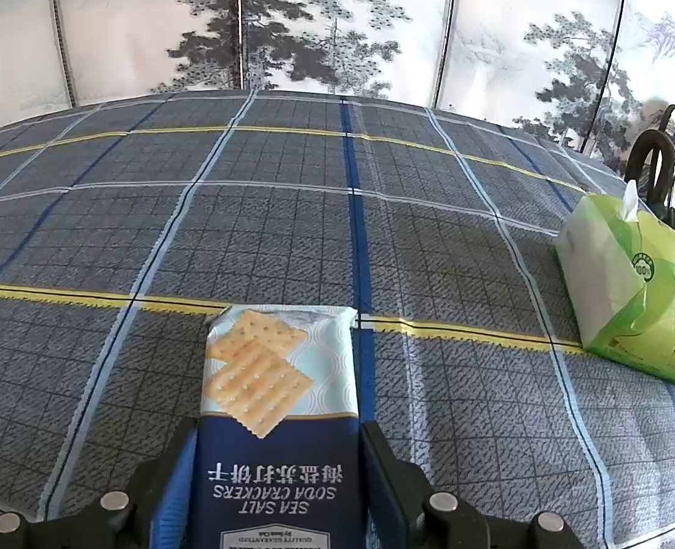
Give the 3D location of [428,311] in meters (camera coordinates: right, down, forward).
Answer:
(0.043, 0.016, 0.173)

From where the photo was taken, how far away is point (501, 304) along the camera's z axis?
0.184m

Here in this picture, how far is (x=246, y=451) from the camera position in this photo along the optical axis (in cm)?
9.6

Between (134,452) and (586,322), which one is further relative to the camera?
(586,322)

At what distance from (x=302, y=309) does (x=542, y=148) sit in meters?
0.438

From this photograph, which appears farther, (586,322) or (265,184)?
(265,184)

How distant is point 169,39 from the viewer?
70.6cm

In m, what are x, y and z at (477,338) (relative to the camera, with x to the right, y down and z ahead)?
(0.065, 0.027, 0.164)

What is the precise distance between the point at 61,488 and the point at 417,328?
0.156 metres

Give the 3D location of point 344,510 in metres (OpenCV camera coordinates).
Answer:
(0.004, 0.062, 0.087)

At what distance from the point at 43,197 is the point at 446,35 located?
925 mm

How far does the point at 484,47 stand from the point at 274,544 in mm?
1050

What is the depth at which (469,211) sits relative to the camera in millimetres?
251

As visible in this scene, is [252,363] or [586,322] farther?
[586,322]

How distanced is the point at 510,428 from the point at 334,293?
0.319 feet

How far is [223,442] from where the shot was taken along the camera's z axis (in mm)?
97

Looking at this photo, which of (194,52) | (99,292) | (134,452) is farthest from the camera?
(194,52)

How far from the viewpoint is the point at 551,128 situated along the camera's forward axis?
0.918 metres

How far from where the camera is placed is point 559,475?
11.6cm

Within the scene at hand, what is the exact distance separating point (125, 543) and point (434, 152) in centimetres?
34.1

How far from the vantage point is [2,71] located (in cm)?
63.0

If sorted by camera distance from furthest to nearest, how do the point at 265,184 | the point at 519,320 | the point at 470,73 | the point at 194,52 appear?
1. the point at 470,73
2. the point at 194,52
3. the point at 265,184
4. the point at 519,320

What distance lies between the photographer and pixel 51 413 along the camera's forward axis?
0.348 feet
